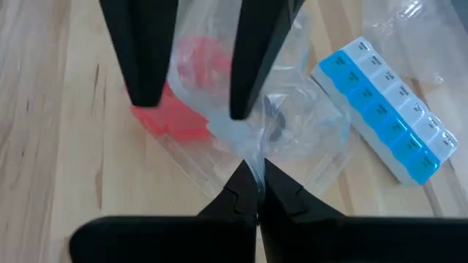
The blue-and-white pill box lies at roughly 28.8 centimeters from the camera.
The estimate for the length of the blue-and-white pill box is 18.7 centimeters.
